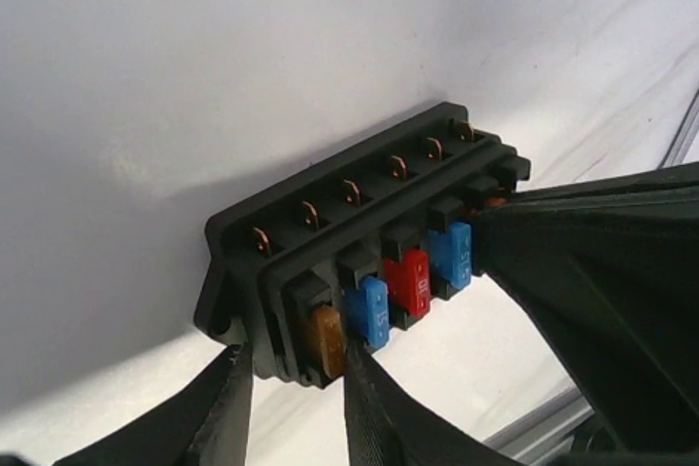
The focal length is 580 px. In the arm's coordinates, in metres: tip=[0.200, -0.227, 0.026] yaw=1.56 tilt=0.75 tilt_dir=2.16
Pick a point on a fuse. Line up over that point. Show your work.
Fuse: at (367, 303)
Spot straight below the gripper: (272, 350)
Error right in the picture ≈ 0.022 m
Error up in the picture ≈ 0.011 m
Picture right, in the arm's axes = (cos(yaw), sin(yaw)) = (cos(1.56), sin(1.56)) = (0.011, 1.000)
Picture up, in the arm's axes = (-sin(yaw), cos(yaw)) = (-1.000, 0.011)
Move = error right × picture right + error up × picture up = 0.022 × (0.011, 1.000) + 0.011 × (-1.000, 0.011) = (-0.011, 0.022) m
Goal = tip + move = (0.200, -0.227) + (-0.011, 0.022) = (0.189, -0.205) m
Distance to move = √((-0.011)² + 0.022²) = 0.025 m
Lined up before the move (within 0.02 m)? 0.025 ≥ 0.02, so no
